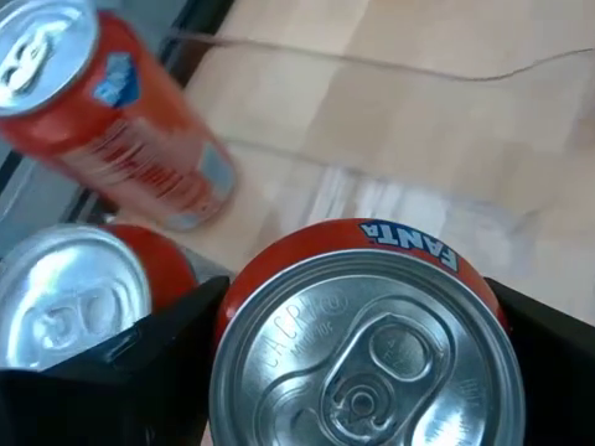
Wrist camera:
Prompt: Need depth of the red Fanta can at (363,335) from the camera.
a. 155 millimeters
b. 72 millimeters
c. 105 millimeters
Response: b

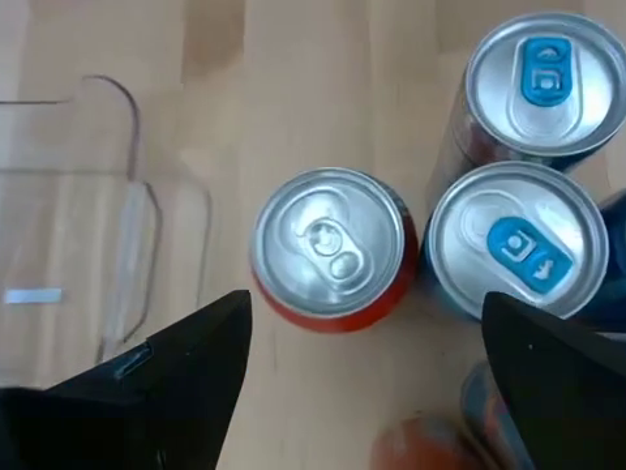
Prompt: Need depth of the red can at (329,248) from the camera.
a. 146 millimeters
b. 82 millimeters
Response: a

